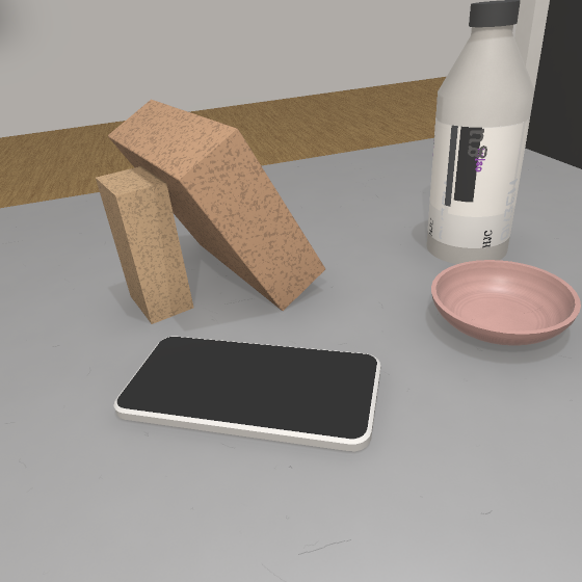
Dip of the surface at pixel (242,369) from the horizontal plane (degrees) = 0
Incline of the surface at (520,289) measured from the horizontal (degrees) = 42
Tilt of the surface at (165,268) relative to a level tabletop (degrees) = 90
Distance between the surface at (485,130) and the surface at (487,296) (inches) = 4.4
